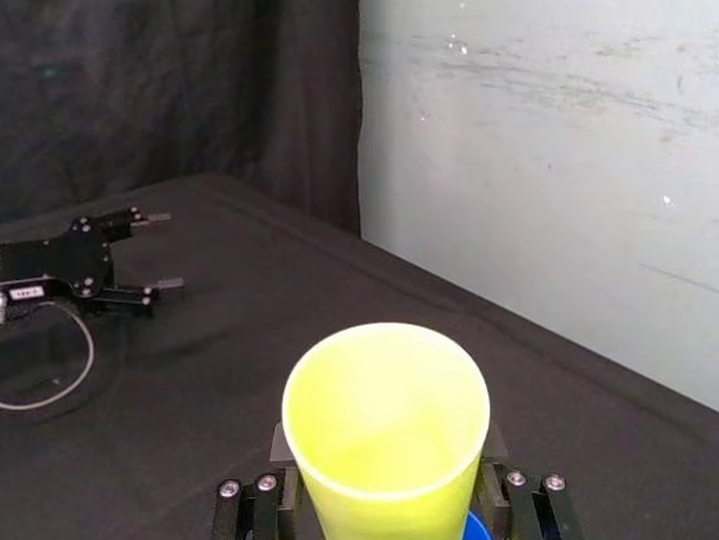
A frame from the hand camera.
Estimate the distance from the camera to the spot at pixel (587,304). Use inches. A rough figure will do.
Around 30 inches.
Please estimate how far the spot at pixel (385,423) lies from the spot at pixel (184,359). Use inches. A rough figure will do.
Around 13 inches.
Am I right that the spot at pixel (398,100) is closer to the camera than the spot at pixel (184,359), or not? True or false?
False.
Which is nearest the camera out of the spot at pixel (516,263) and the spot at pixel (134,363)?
The spot at pixel (134,363).
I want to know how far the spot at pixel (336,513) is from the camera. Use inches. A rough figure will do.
Around 6 inches.
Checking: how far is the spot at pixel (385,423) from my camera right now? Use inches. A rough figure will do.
Around 7 inches.
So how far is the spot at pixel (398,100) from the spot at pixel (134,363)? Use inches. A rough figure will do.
Around 25 inches.
